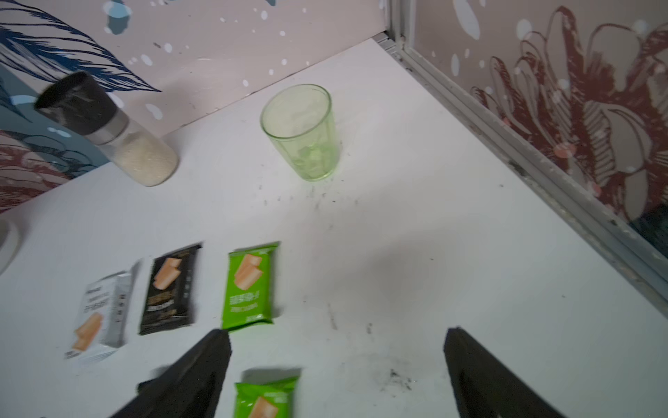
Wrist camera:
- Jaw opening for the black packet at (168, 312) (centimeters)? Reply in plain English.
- 4.4 cm, roughly.
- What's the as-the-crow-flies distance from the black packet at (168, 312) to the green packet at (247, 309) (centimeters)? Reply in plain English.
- I get 8.4 cm.
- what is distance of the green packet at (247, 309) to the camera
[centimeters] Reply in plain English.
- The depth is 20.9 cm.
